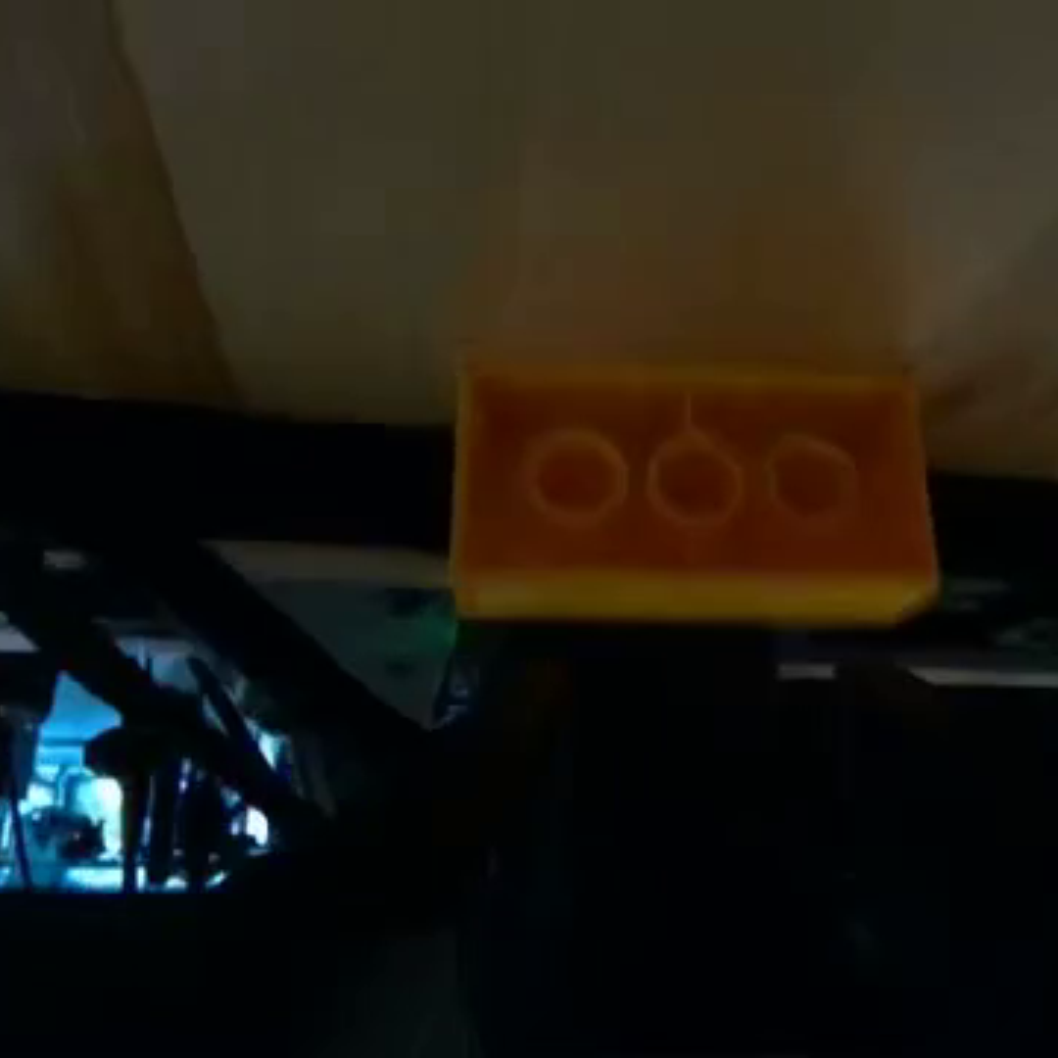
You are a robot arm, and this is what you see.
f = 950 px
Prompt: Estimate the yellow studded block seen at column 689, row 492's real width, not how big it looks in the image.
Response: 35 mm.

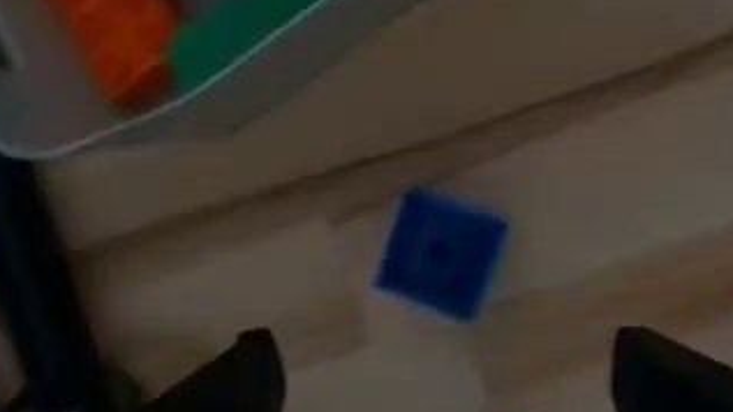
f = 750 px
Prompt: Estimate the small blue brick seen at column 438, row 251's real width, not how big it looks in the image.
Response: 33 mm.

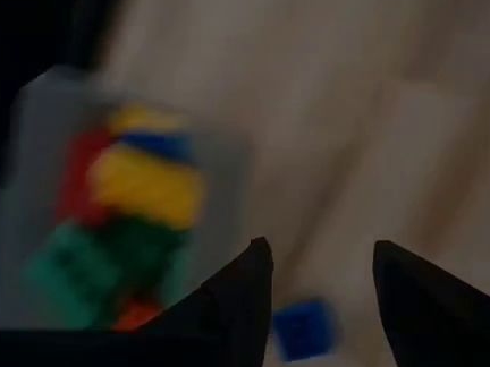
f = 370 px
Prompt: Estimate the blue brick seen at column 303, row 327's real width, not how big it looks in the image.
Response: 40 mm.

